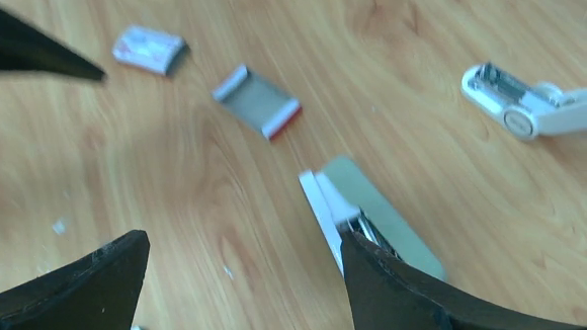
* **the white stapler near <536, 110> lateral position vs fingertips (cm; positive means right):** 18.0
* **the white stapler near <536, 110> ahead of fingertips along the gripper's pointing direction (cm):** 11.5
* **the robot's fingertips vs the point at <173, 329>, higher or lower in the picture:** higher
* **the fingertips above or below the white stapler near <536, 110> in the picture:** below
